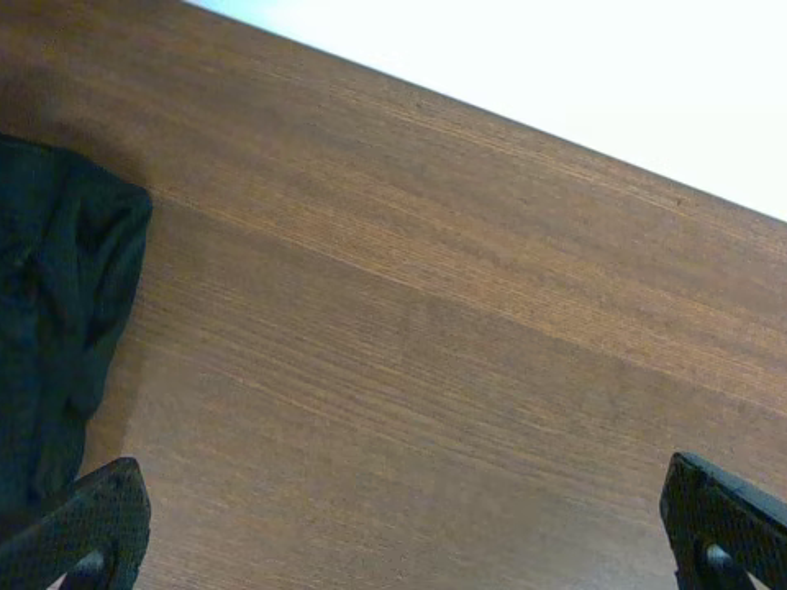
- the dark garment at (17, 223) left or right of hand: left
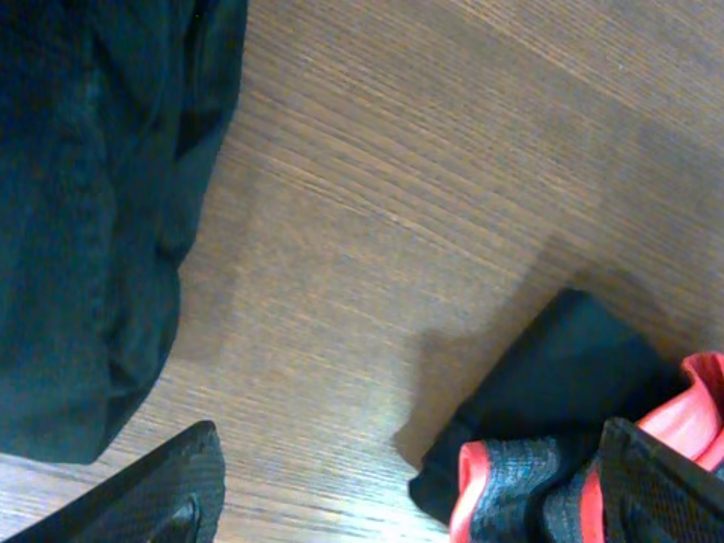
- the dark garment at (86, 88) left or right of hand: left
